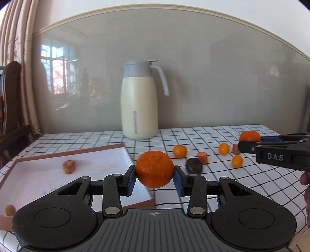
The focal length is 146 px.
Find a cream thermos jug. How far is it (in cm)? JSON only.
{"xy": [139, 101], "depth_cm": 46.1}
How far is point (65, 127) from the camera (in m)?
0.61
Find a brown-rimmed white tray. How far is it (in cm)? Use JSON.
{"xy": [38, 174], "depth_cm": 28.0}
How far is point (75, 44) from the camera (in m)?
0.49
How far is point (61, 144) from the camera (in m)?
0.47
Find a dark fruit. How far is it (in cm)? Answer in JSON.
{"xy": [194, 166], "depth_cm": 30.6}
